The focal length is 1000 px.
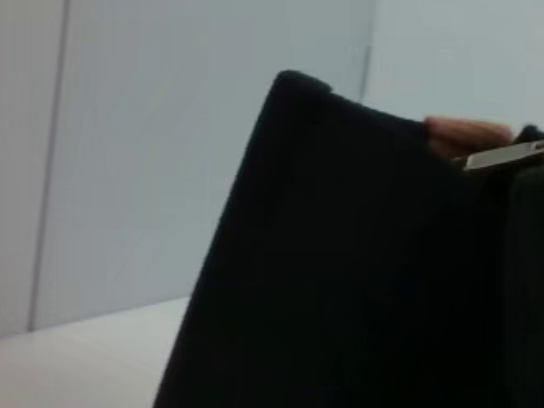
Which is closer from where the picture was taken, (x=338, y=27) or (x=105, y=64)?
(x=105, y=64)

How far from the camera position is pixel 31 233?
63.2 centimetres

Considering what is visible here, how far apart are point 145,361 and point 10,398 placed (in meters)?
0.109

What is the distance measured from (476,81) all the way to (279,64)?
20.7 cm

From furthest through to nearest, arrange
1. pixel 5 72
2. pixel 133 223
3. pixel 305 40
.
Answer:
1. pixel 305 40
2. pixel 133 223
3. pixel 5 72

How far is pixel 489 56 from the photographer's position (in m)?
0.923

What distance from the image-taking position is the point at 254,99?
2.675 feet

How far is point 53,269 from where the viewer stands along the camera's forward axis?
656 millimetres

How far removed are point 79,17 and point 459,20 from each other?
1.434ft

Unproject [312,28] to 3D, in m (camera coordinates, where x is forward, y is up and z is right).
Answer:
(0.874, 0.155, 0.035)

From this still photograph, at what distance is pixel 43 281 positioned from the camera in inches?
25.67

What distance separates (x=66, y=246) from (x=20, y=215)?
5.1 centimetres

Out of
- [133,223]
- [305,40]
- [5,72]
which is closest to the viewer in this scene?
[5,72]

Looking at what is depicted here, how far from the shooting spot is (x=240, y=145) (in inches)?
31.90

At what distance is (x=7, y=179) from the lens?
1.974ft

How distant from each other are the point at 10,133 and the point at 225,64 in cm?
22.0

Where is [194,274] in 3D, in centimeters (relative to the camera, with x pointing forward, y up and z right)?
(79.6, -5.6, -6.1)

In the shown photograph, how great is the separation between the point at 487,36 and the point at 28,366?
0.533 metres

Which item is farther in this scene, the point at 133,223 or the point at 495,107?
the point at 495,107

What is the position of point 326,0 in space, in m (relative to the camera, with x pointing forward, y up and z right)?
(0.887, 0.183, 0.049)

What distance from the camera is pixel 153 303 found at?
0.758m

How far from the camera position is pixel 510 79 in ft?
3.004

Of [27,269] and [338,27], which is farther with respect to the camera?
[338,27]
